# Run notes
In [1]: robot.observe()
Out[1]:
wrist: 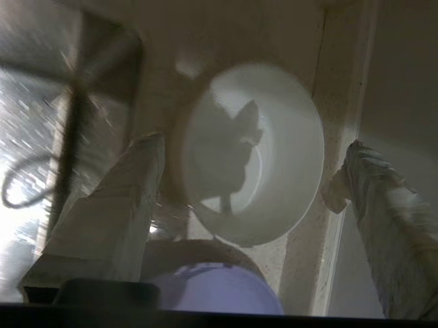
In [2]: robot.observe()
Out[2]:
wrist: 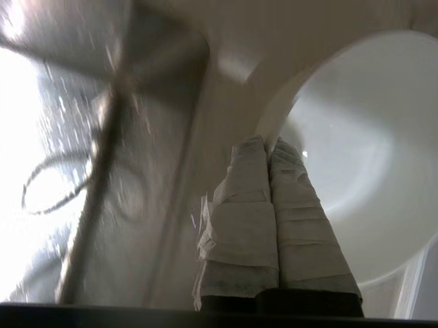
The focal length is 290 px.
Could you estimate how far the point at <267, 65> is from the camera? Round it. About 19 centimetres.
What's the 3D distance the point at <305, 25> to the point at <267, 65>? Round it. About 4 centimetres.
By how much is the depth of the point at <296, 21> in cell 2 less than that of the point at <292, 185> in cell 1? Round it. 5 centimetres.
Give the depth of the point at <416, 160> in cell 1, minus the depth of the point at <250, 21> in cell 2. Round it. 4 centimetres.
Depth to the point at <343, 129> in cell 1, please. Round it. About 27 centimetres.
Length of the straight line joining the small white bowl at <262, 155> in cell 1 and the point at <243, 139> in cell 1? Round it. About 2 centimetres.
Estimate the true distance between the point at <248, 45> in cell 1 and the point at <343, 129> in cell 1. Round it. About 12 centimetres.
